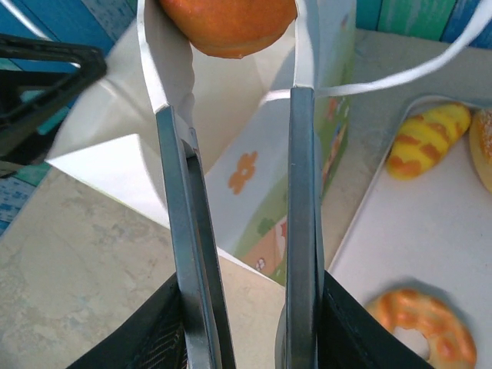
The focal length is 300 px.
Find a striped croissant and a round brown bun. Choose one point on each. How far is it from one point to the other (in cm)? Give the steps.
Striped croissant: at (426, 136), depth ≈ 34.5 cm
Round brown bun: at (480, 128), depth ≈ 33.5 cm
Difference in the image plane ≈ 5.6 cm
Depth difference = 34.5 - 33.5 = 1.0 cm
Total distance = √(difference in the image plane² + depth difference²) = √(5.6² + 1.0²) = 5.7 cm
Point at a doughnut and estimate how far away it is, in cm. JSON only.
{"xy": [407, 309], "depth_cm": 29.8}
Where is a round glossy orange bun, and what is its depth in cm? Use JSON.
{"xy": [226, 28], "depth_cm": 11.7}
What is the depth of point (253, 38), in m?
0.121
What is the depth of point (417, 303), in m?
0.298
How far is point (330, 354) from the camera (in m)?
0.075
